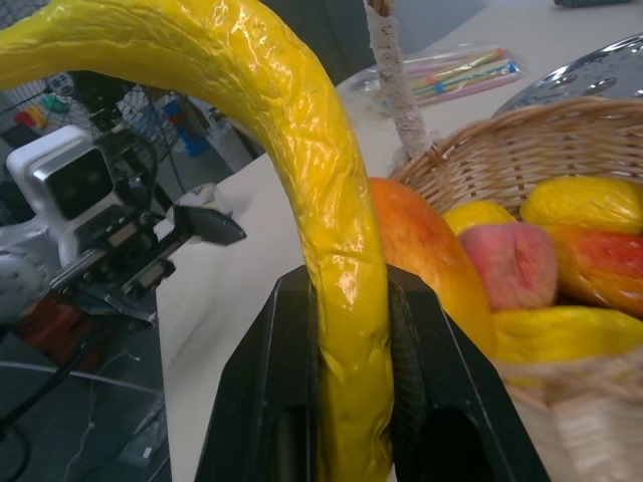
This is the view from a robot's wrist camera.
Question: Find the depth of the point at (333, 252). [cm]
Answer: around 7.3 cm

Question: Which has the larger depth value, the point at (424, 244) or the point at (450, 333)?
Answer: the point at (424, 244)

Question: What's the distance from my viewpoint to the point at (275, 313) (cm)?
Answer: around 6.7 cm

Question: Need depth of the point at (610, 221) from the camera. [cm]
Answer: around 24.2 cm

